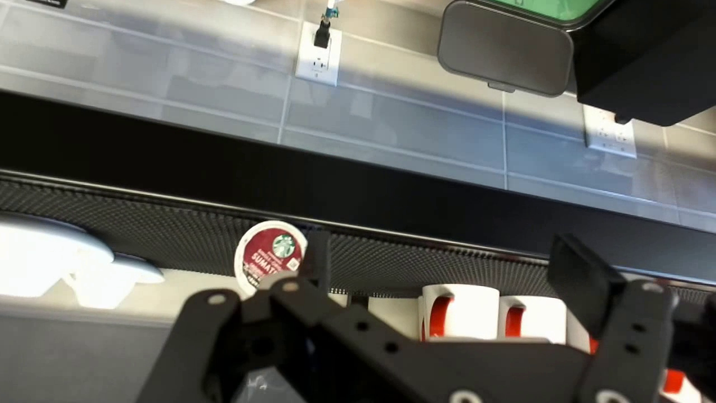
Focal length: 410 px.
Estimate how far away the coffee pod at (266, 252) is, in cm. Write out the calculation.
True size ≈ 4.8 cm
Opposite edges: (234, 268), (303, 235)
Size in the image = √((303 − 234)² + (268 − 235)²) = 76 px
Depth = focal length × true size / size in the image = 410 × 4.8 / 76 = 25.9 cm
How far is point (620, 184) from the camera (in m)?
0.82
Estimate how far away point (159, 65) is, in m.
0.60
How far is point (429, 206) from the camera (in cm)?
28.6
